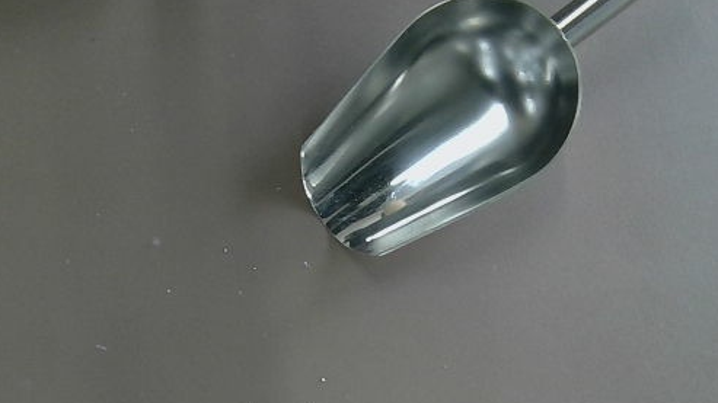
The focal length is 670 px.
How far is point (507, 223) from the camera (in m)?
0.359
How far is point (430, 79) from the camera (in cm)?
33.4
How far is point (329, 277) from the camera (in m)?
0.360
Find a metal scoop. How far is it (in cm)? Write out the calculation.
Pixel: (450, 121)
Opposite edges: (448, 1), (573, 125)
Apparent span = sqrt((573 - 448)^2 + (125 - 1)^2) = 176 px
Physical span ≈ 8.5 cm
Depth = focal length * physical span / apparent span = 670 * 8.5 / 176 = 32.4 cm
